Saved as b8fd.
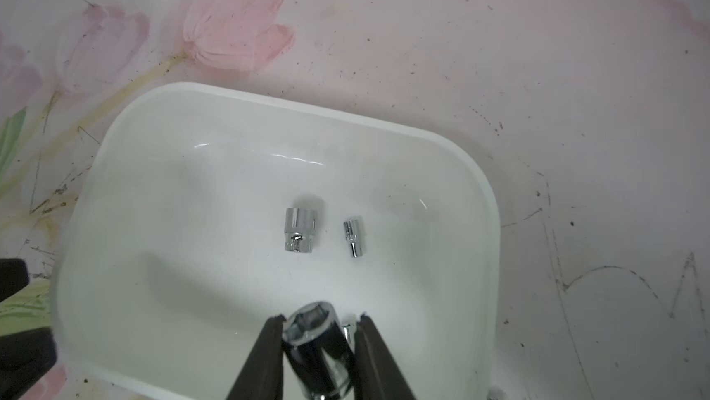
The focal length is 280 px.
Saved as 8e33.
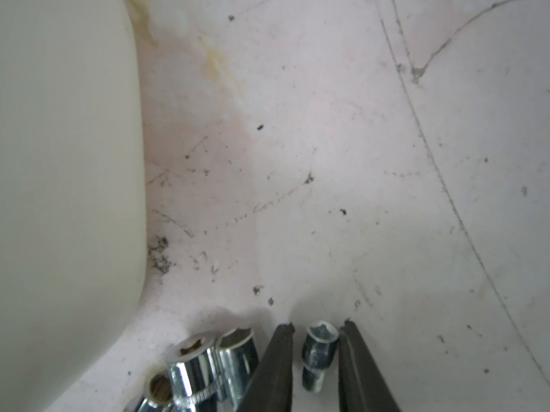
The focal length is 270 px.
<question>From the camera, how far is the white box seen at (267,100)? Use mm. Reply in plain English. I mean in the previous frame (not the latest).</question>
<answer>Estimated at 179 mm.</answer>
